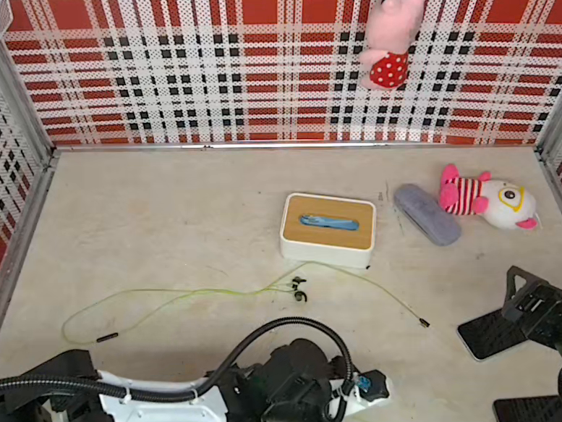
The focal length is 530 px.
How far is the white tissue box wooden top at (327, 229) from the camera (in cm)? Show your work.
Physical size ~ 18.6 cm
Edge pixels: (279, 222), (375, 236)
Size in the image = sqrt((375 - 279)**2 + (236 - 222)**2) = 97 px
Distance = focal length * physical size / size in the image = 530 * 18.6 / 97 = 101.6 cm
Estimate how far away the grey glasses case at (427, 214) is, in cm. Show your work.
Physical size ~ 17.4 cm
Edge pixels: (398, 184), (456, 243)
Size in the image = sqrt((456 - 398)**2 + (243 - 184)**2) = 83 px
Distance = focal length * physical size / size in the image = 530 * 17.4 / 83 = 111.1 cm
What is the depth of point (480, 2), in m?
0.999
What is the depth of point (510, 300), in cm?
67.2
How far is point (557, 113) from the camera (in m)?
1.198
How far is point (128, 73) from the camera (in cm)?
112.9
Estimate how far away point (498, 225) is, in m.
1.029
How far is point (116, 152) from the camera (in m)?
1.274
